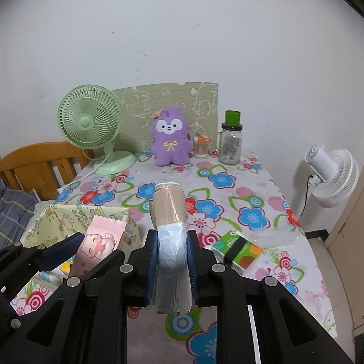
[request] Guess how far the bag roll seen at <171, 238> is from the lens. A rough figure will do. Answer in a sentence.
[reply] The range from the camera to the bag roll seen at <171, 238> is 111 mm.
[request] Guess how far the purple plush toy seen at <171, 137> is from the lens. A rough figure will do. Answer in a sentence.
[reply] The range from the camera to the purple plush toy seen at <171, 137> is 574 mm.
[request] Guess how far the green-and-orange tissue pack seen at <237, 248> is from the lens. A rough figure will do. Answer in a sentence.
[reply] The range from the camera to the green-and-orange tissue pack seen at <237, 248> is 254 mm.
